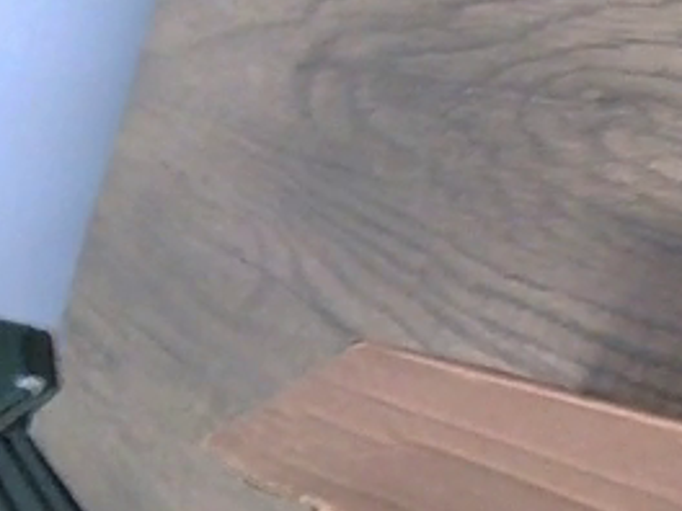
Query: How much more distant from the viewpoint is the spot at (73, 125) than the spot at (564, 156)? Measure in cm. No need to be exact. Use a full sentence.
Result: The extra depth of the spot at (73, 125) over the spot at (564, 156) is 38 cm.
Query: How far does the camera sit from the spot at (174, 42)? Measure in cm. No need to be exact. Use a full sentence.
Result: From the viewpoint of this photo, the spot at (174, 42) is 64 cm away.
Query: How much farther than the spot at (468, 267) is the spot at (112, 246) from the camera? Measure in cm. No need to be exact. Use a full sentence.
Result: The range offset of the spot at (112, 246) beyond the spot at (468, 267) is 28 cm.
Query: Measure the straight-line distance from the spot at (112, 246) to the spot at (73, 125). Measure in cm. No need to be exact. Use a full sentence.
Result: A straight line from the spot at (112, 246) to the spot at (73, 125) would be 11 cm long.
Query: How far away does the spot at (587, 158) sit from the point where this was shot? Measure in cm. No need to be exact. Use a full sentence.
Result: From the viewpoint of this photo, the spot at (587, 158) is 34 cm away.
Query: What is the depth value of the spot at (45, 236)? Measure in cm. No need to be exact. Use a full sentence.
Result: From the viewpoint of this photo, the spot at (45, 236) is 74 cm away.
